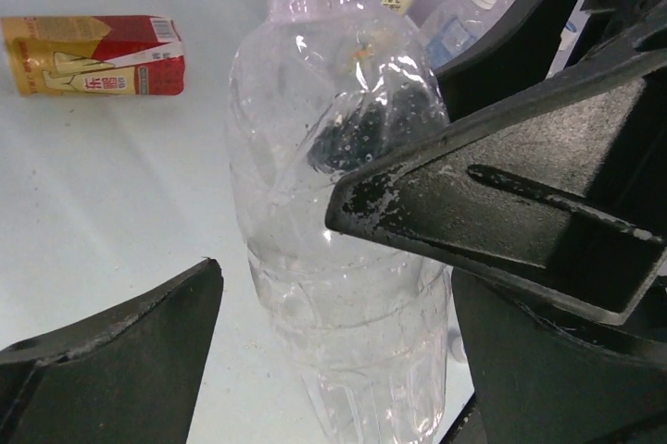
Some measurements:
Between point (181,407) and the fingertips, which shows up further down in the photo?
Point (181,407).
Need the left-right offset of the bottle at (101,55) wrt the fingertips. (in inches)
8.1 in to the left.
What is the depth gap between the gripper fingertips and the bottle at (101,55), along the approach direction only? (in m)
0.252 m.
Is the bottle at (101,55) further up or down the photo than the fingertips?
Up.
